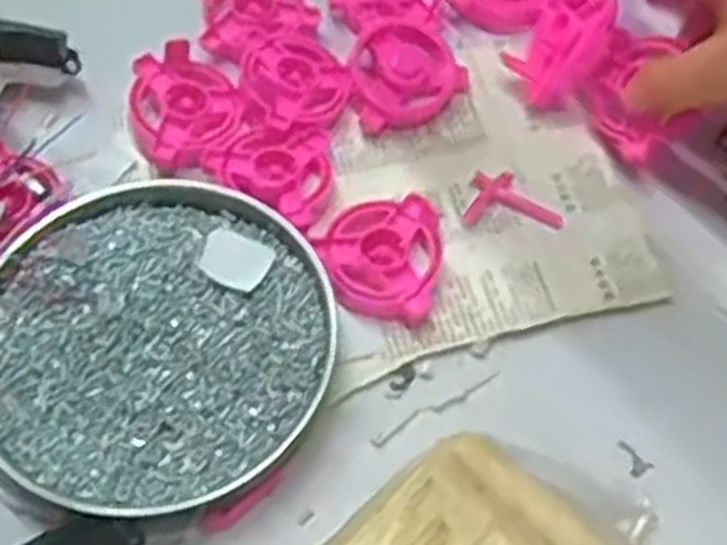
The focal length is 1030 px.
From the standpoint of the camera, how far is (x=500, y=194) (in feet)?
1.431

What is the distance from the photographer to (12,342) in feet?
1.261

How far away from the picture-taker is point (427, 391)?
1.299 ft

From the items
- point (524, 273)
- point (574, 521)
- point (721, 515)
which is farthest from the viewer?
point (524, 273)

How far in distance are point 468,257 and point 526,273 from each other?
0.024 metres

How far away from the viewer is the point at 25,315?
1.275 feet

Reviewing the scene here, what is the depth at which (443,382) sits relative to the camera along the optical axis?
398mm

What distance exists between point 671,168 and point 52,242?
26.4 cm

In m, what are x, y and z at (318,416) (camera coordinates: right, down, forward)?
(-0.017, 0.054, 0.388)

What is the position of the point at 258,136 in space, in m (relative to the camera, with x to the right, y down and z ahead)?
(-0.044, -0.058, 0.435)

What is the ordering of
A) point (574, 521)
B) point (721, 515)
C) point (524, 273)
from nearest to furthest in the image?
1. point (574, 521)
2. point (721, 515)
3. point (524, 273)

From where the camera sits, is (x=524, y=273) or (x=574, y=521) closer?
(x=574, y=521)

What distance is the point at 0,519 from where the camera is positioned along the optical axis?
373mm

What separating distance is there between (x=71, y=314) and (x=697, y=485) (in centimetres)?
24.3

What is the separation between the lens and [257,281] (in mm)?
395

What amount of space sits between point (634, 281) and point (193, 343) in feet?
0.577

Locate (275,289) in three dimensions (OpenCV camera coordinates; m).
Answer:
(-0.034, 0.006, 0.395)

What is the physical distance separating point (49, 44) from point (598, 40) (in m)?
0.236

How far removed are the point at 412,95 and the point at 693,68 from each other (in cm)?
12.1

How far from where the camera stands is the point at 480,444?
1.151 ft

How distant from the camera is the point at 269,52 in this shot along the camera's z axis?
0.455 m

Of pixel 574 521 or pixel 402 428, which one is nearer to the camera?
pixel 574 521

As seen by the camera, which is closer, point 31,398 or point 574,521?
point 574,521
